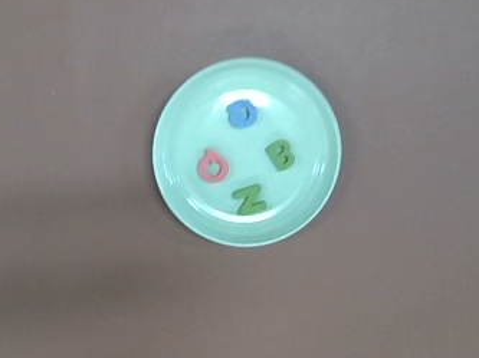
Input: Would the green plate at (246, 141) make it through a 33 cm-wide passage? Yes or no?
Output: yes
Input: What's the depth to the green plate at (246, 141), in cm? Tell me briefly.
Output: The distance from the camera to the green plate at (246, 141) is 60.2 cm.
